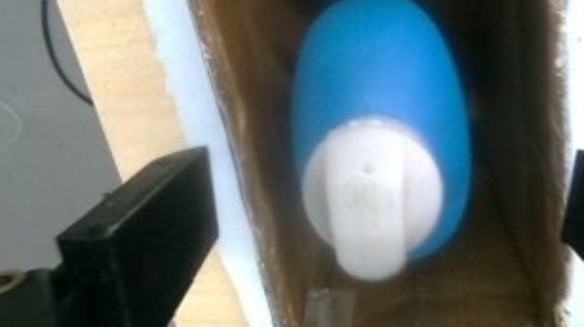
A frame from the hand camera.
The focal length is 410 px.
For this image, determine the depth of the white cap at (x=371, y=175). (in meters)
0.087 meters, roughly.
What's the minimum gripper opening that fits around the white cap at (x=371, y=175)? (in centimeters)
3.2 centimeters, roughly.
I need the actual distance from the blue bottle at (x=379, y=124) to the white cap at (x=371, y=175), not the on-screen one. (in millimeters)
Somewhere around 13 millimeters.
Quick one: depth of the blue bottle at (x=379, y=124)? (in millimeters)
I'd estimate 94 millimeters.
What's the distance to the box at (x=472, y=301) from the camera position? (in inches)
I'd say 6.2 inches.
